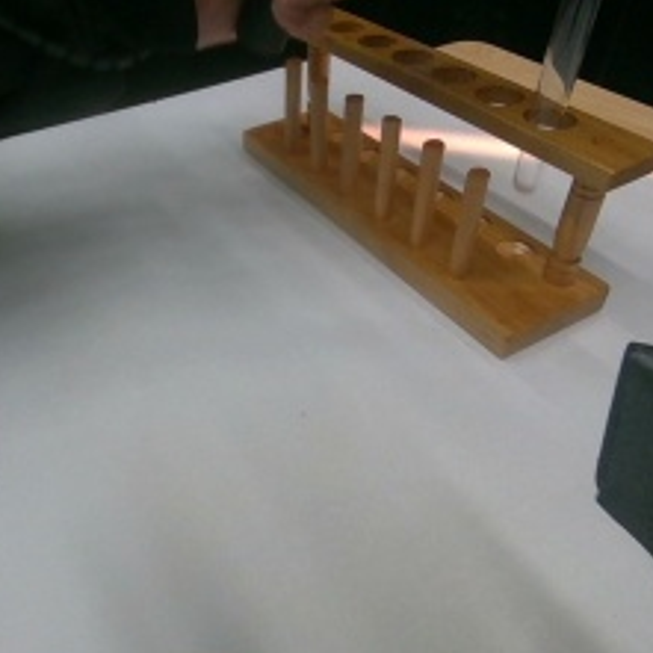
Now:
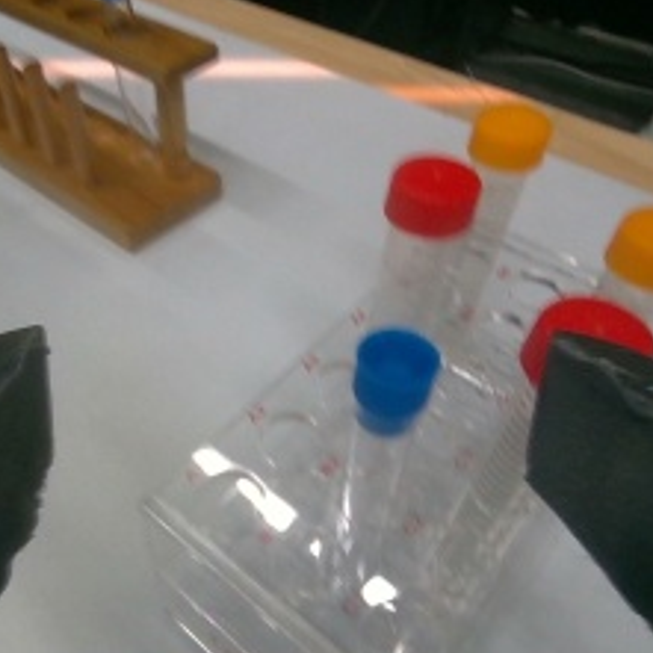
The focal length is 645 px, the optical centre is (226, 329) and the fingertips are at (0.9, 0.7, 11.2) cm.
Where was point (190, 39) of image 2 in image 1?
[642, 141]
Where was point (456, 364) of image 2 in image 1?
out of view
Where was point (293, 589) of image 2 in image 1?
out of view
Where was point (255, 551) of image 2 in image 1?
out of view
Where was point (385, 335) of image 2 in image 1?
out of view
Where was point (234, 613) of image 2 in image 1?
out of view
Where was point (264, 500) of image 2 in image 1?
out of view
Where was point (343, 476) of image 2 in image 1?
out of view
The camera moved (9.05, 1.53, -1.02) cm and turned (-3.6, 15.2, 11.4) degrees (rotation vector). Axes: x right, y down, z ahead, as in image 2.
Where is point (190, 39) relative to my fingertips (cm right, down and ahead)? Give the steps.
Same point in image 1: (642, 141)
Lens distortion: small
Corrected for the turn = (642, 141) rotated by (3.6, -15.2, -11.4) degrees = (395, 64)
Shift in x = 395 - 190 = 205 px
Pixels from centre = 395 - 226 = 169 px
Depth = (focal length * move right - pixels from centre * move ahead) / shift = (645 * 9.05 - 169 * (-1.02)) / 205 = (5837.25 - (-172.38)) / 205 = 6009.63 / 205 = 29.3 cm
Right of the camera = (x - centre x) * depth / focal length = (190 - 226) * 29.3 / 645 = -1.6 cm
Down from the camera = (y - centre y) * depth / focal length = (39 - 329) * 29.3 / 645 = -13.2 cm
From the fingertips = (right, down, depth) - fingertips = (-1.6, -13.2, 29.3) - (0.9, 0.7, 11.2) = (-2.5, -13.9, 18.1) cm
Between the fingers? no
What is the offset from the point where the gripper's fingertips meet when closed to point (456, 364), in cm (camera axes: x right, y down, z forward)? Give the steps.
Same point in image 1: out of view, so can't triangulate
Estimated depth ~ 18.6 cm
Right of the camera = (x - centre x) * depth / focal length = (456 - 226) * 18.6 / 645 = 6.6 cm
Down from the camera = (y - centre y) * depth / focal length = (364 - 329) * 18.6 / 645 = 1.0 cm
From the fingertips = (right, down, depth) - fingertips = (6.6, 1.0, 18.6) - (0.9, 0.7, 11.2) = (5.7, 0.3, 7.4) cm
Between the fingers? no
